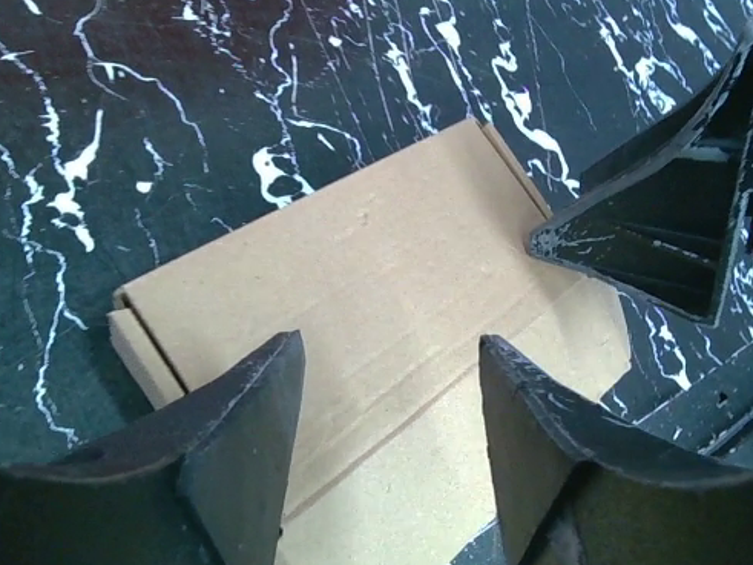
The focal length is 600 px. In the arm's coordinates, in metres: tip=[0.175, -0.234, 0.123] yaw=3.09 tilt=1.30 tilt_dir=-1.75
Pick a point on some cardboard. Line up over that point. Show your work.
Cardboard: pixel (396, 264)
Spot straight below the gripper: (311, 393)
Gap right in the picture ≈ 0.029 m
Gap up in the picture ≈ 0.053 m
Picture right, in the arm's axes = (cos(yaw), sin(yaw)) = (cos(3.09), sin(3.09)) = (-0.999, 0.052)
Picture up, in the arm's axes = (-sin(yaw), cos(yaw)) = (-0.052, -0.999)
Move = gap right × picture right + gap up × picture up = 0.029 × (-0.999, 0.052) + 0.053 × (-0.052, -0.999) = (-0.032, -0.051) m
Goal = tip + move = (0.175, -0.234) + (-0.032, -0.051) = (0.143, -0.285) m
Length of the move = √((-0.032)² + (-0.051)²) = 0.060 m
Lined up before the move (within 0.02 m)? 0.060 ≥ 0.02, so no
